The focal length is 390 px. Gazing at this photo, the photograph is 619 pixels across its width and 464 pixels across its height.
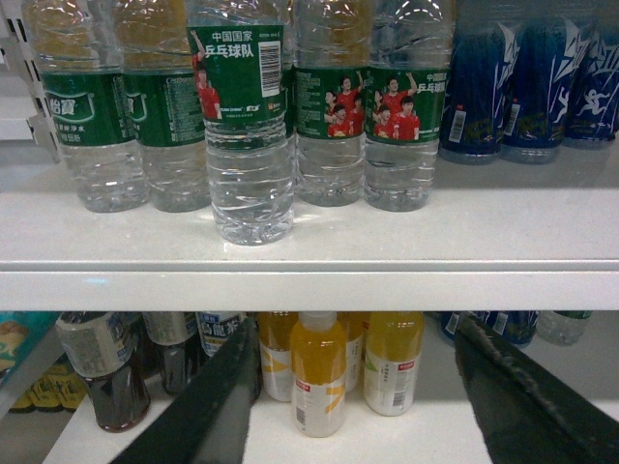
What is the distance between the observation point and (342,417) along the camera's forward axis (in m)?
0.47

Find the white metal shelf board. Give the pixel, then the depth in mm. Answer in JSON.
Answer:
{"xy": [309, 275], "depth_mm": 270}

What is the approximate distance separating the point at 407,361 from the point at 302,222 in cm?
22.6

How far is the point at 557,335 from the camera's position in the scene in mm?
597

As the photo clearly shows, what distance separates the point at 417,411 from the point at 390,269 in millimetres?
314

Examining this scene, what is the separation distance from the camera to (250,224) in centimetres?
28.4

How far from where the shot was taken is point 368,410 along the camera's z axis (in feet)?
1.65

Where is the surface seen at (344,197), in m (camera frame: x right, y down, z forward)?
(0.026, -0.038, 0.352)

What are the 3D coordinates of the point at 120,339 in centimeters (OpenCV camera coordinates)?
(-22.0, 11.3, 43.2)

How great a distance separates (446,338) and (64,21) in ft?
1.98

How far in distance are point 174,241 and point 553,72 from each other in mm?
419

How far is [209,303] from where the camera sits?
0.27 meters

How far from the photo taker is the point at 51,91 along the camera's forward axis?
0.29 metres

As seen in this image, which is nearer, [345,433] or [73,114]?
[73,114]

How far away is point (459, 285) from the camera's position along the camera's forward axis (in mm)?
273

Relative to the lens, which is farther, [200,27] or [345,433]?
[345,433]

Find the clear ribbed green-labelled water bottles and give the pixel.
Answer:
[250, 135]

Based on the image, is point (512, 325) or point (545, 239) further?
point (512, 325)

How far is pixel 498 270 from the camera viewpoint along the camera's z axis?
0.28m
